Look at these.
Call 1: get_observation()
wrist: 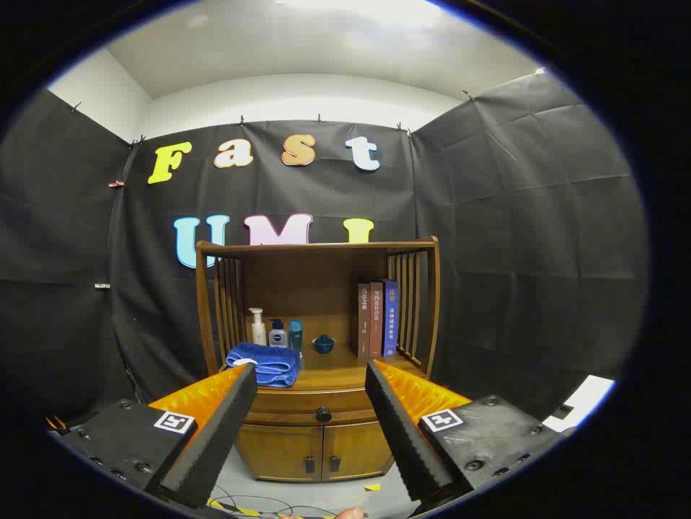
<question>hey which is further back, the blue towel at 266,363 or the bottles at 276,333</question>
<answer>the bottles</answer>
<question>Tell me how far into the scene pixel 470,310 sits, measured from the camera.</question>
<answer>1001 millimeters</answer>
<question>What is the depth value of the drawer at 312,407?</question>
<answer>452 millimeters</answer>
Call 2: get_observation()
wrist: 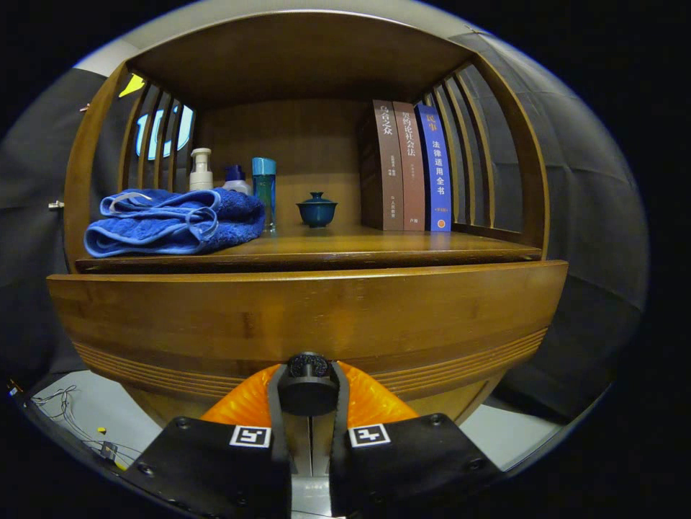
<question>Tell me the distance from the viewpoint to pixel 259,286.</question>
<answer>130 millimeters</answer>
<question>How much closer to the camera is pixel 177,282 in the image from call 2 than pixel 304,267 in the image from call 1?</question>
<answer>700 millimeters</answer>
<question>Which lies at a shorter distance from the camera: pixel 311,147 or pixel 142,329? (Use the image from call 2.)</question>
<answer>pixel 142,329</answer>
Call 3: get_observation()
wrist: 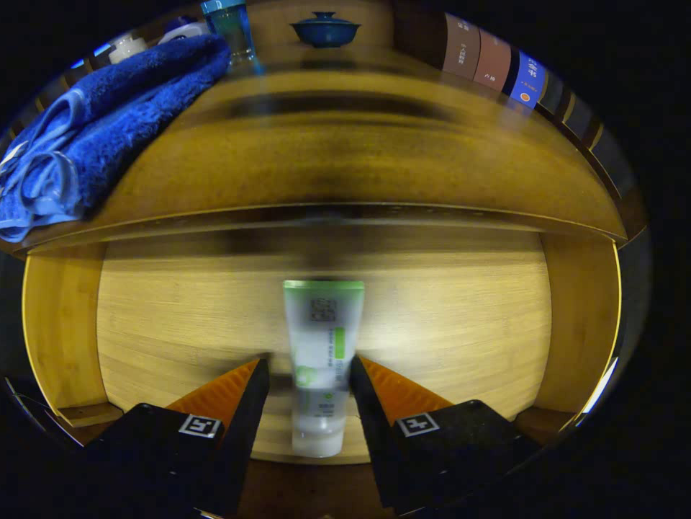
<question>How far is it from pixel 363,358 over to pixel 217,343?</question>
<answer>108 millimeters</answer>
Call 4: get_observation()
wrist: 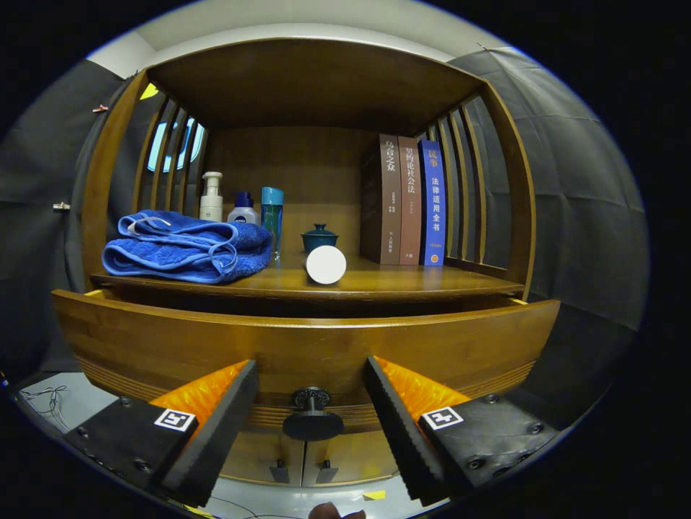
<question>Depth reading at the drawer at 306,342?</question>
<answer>132 millimeters</answer>
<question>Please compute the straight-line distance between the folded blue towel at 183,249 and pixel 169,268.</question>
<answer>26 millimeters</answer>
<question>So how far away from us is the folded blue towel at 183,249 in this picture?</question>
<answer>185 millimeters</answer>
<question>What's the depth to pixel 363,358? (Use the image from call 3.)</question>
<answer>142 millimeters</answer>
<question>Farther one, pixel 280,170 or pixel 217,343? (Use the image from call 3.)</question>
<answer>pixel 217,343</answer>
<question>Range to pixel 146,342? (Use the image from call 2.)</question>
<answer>124 millimeters</answer>
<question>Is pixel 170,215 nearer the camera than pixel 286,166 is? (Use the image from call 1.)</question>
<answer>yes</answer>
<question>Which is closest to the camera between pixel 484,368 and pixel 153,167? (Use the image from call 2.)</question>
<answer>pixel 484,368</answer>
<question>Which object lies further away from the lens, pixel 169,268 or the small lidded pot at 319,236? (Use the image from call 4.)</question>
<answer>the small lidded pot at 319,236</answer>
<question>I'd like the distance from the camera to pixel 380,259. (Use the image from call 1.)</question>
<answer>870 millimeters</answer>
